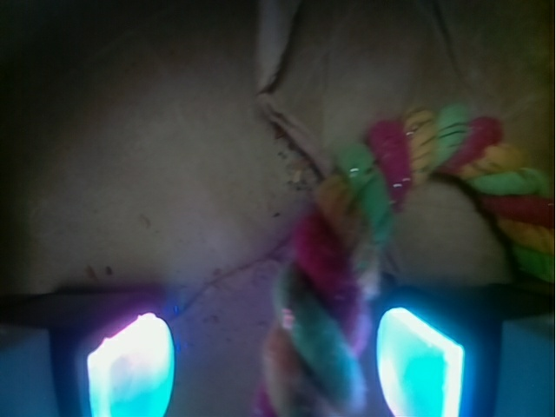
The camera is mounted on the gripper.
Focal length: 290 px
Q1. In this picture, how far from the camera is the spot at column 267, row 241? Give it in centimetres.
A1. 7.2 centimetres

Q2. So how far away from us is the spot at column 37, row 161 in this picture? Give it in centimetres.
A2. 6.6 centimetres

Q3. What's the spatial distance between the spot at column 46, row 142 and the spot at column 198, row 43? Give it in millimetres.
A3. 44 millimetres

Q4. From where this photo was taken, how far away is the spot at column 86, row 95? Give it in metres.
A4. 0.066 metres

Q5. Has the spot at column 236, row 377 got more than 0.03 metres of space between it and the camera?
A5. Yes

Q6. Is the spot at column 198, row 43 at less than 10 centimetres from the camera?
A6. Yes

